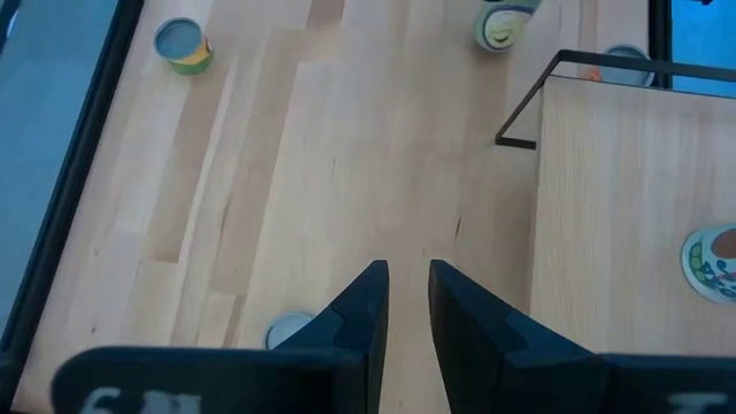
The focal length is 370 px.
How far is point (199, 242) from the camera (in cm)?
45.7
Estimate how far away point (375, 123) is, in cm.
48.7
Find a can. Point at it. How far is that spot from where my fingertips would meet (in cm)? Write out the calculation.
Where the fingertips would meet: at (405, 276), depth ≈ 11.0 cm
Can: at (182, 45), depth ≈ 48.5 cm
Ahead = object depth - fingertip depth = 48.5 - 11.0 = 37.5 cm
Right of the fingertips ≈ -25.8 cm
Down from the fingertips ≈ -23.7 cm
Total distance = √(ahead² + right² + down²) = √(37.5² + (-25.8)² + (-23.7)²) = 51.3 cm
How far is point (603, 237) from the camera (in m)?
0.303
